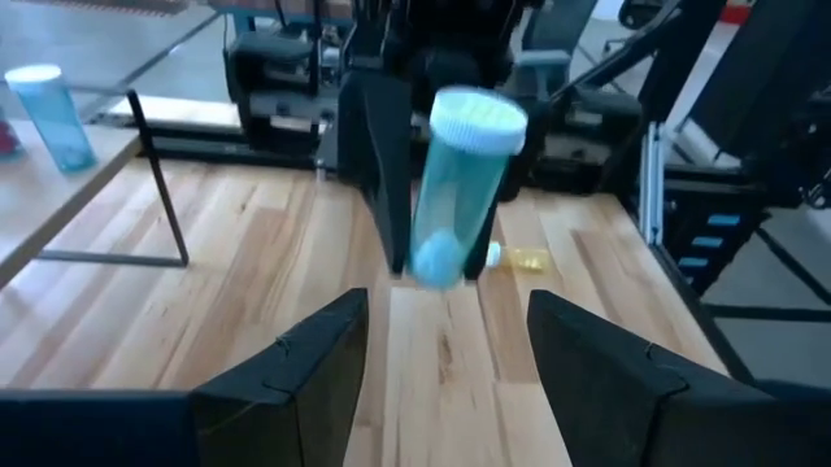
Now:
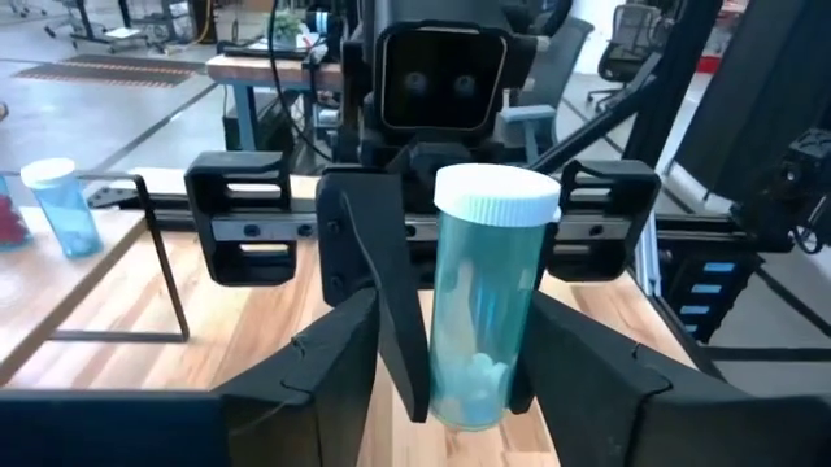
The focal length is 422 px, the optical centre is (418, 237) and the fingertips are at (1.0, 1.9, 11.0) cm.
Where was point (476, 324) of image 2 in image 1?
[452, 211]
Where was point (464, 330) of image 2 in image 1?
[442, 212]
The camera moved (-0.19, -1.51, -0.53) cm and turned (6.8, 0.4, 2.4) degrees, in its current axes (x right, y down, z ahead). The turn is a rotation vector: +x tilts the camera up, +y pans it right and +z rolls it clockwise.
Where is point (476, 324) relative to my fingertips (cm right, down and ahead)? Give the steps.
In image 1: (452, 211)
Lens distortion: small
With the camera's turn undone = (452, 211) rotated by (-6.8, -0.4, -2.4) degrees = (449, 260)
Parallax in y = 260 - 324 = -64 px
Pixels from centre = 260 - 237 = 23 px
Depth = (focal length * move down - pixels from centre * move ahead) / parallax = (422 * (-1.51) - 23 * (-0.53)) / (-64) = (-637.22 - (-12.19)) / (-64) = -625.03 / (-64) = 9.8 cm
Right of the camera = (x - centre x) * depth / focal length = (476 - 418) * 9.8 / 422 = 1.3 cm
Down from the camera = (y - centre y) * depth / focal length = (324 - 237) * 9.8 / 422 = 2.0 cm
From the fingertips = (right, down, depth) - fingertips = (1.3, 2.0, 9.8) - (1.0, 1.9, 11.0) = (0.3, 0.1, -1.2) cm
Would closing now pinch that exact spot? yes
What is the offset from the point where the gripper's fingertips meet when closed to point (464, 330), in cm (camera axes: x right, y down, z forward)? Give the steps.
In image 1: (442, 212)
Lens distortion: small
With the camera's turn undone = (442, 212) rotated by (-6.8, -0.4, -2.4) degrees = (439, 261)
Parallax in y = 261 - 330 = -69 px
Pixels from centre = 261 - 237 = 24 px
Depth = (focal length * move down - pixels from centre * move ahead) / parallax = (422 * (-1.51) - 24 * (-0.53)) / (-69) = (-637.22 - (-12.72)) / (-69) = -624.5 / (-69) = 9.1 cm
Right of the camera = (x - centre x) * depth / focal length = (464 - 418) * 9.1 / 422 = 1.0 cm
Down from the camera = (y - centre y) * depth / focal length = (330 - 237) * 9.1 / 422 = 2.0 cm
From the fingertips = (right, down, depth) - fingertips = (1.0, 2.0, 9.1) - (1.0, 1.9, 11.0) = (0.0, 0.1, -1.9) cm
Would closing now pinch that exact spot? yes
